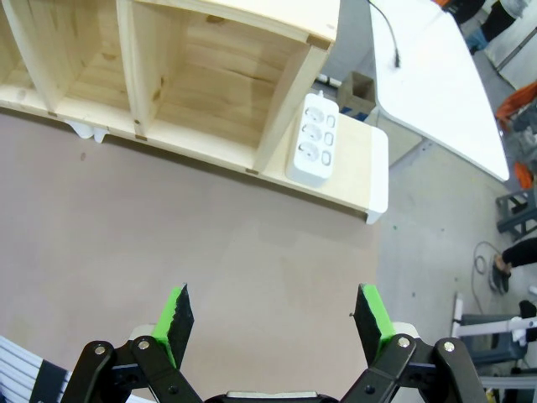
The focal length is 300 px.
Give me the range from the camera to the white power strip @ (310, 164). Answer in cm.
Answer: 48.7
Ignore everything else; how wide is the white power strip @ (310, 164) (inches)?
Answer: 2.8
